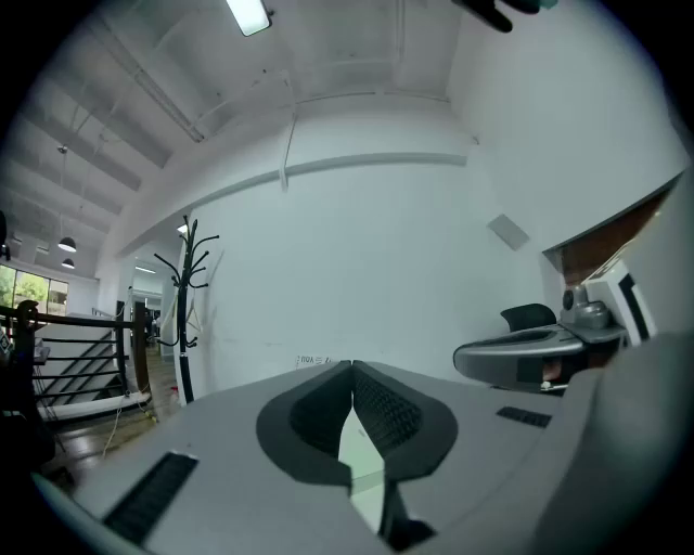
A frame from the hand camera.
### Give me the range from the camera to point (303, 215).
About 927 millimetres.

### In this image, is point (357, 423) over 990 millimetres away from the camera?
Nope.

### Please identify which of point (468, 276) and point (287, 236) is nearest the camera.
Point (468, 276).

